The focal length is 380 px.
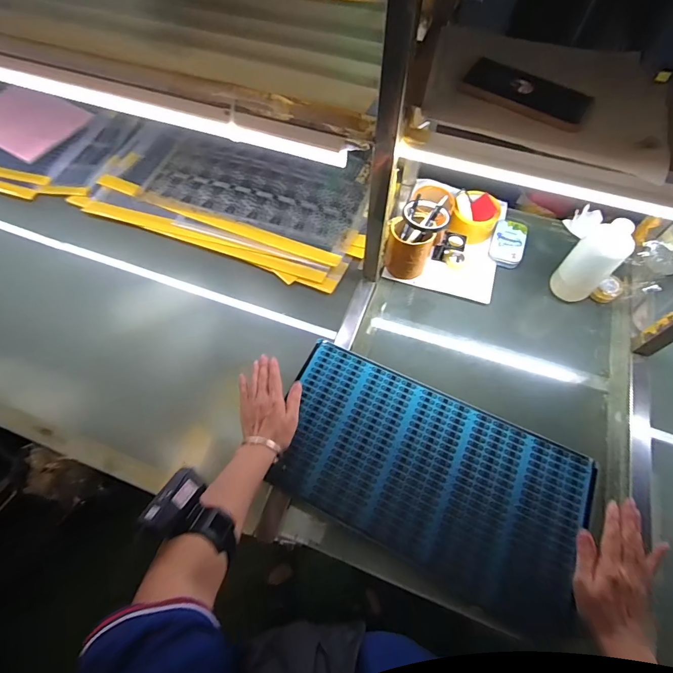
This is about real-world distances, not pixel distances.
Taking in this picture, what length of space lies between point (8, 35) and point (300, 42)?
0.46 meters

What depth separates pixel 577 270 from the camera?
0.69 m

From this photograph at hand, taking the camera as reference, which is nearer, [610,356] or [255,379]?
[255,379]

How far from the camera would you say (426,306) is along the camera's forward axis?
28.91 inches

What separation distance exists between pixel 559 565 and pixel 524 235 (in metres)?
0.60

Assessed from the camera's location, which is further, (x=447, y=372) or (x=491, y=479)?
(x=447, y=372)

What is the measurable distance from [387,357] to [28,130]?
1136 mm

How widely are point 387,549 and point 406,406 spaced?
21.5 centimetres

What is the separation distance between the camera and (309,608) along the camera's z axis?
3.751ft

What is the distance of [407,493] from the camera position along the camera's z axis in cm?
57.3

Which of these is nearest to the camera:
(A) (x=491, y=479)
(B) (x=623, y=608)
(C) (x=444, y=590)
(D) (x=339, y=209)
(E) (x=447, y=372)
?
(B) (x=623, y=608)

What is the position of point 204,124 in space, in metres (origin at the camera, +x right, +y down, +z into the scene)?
(-0.192, -0.309, 0.551)

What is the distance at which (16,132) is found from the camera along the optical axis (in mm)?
1004

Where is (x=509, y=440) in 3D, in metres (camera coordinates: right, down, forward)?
(0.281, 0.169, 0.613)

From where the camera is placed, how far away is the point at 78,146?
0.97 m

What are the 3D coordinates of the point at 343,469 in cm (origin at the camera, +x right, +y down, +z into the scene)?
(1.1, 20.7, 58.7)

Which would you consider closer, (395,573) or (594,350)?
(395,573)

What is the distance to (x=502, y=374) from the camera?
675 millimetres

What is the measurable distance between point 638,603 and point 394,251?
23.75 inches

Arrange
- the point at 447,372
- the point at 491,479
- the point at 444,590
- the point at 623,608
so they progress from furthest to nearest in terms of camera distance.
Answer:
the point at 447,372, the point at 491,479, the point at 444,590, the point at 623,608

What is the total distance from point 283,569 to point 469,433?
89.1 cm

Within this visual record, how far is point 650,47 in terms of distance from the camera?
132.1cm

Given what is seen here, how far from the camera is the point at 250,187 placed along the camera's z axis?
874 mm
